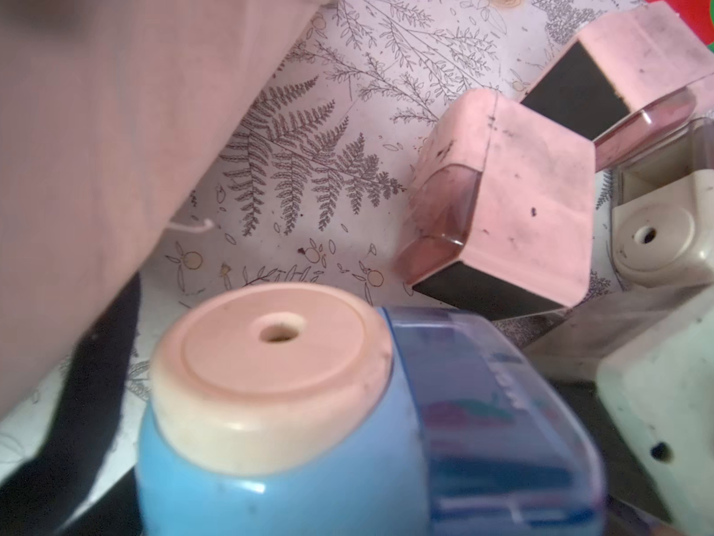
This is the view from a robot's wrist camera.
Query: From the camera, how far is the surface at (297, 73) in millimeters? Tell me briefly.
Result: Looks like 175 millimetres.
Query: Which of the surface at (621, 20) or the surface at (512, 154) is the shorter distance from the camera? Tell me briefly.
Result: The surface at (512, 154) is in front.
Query: The surface at (405, 116) is less than 400 millimetres from camera, true? (Y/N)
Result: Y
Query: So is the surface at (227, 164) further from the camera than 100 millimetres, would you say? (Y/N)
Result: Y
Query: Estimate how far from the lens the surface at (675, 261) is. I need it in millimeters. Tell me briefly.
Result: That's 156 millimetres.
Query: What's the distance between the surface at (675, 261) and the surface at (373, 261) in millimeters? Tell me briefly.
Result: About 148 millimetres.
Query: Let me check the distance from the surface at (621, 20) to the surface at (512, 154). I need it in millimeters. Tell me briefly.
Result: I get 117 millimetres.
Query: How far does the camera sit from the surface at (373, 261) in millimeters? Tell me briefly.
Result: Roughly 156 millimetres from the viewpoint.
